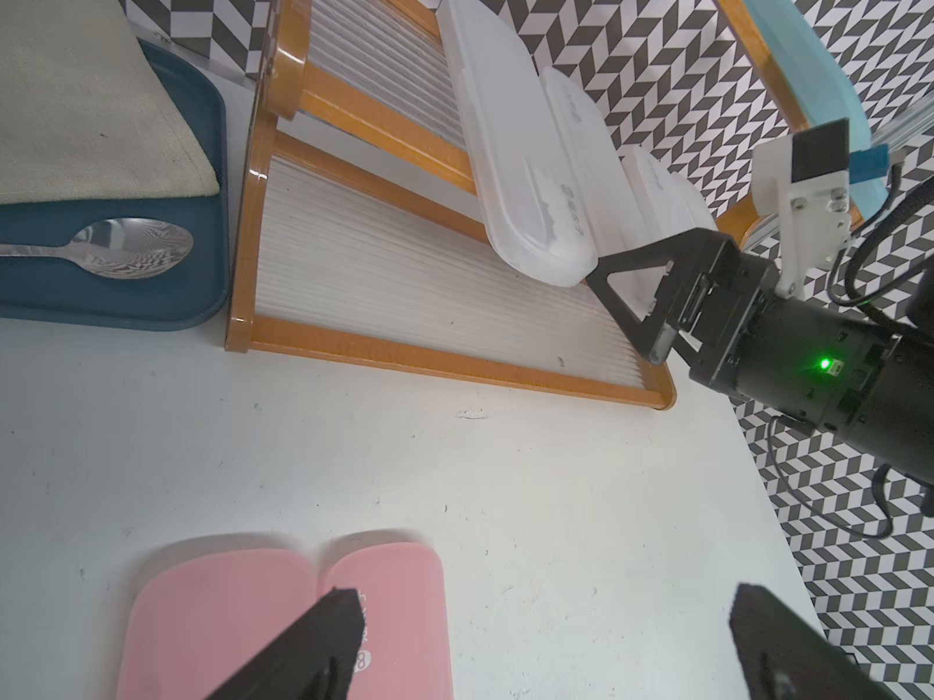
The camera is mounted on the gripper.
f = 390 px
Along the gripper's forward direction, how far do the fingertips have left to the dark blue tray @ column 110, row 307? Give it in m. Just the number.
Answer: 0.151
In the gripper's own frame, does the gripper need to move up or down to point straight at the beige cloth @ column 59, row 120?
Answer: up
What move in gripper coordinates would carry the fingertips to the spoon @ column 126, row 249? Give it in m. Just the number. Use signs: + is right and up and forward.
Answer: (-0.229, 0.046, 0.169)
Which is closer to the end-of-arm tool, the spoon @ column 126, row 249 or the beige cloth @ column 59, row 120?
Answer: spoon
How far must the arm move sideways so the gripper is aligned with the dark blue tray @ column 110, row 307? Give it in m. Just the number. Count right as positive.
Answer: -0.234
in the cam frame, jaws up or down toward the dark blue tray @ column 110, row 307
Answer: up
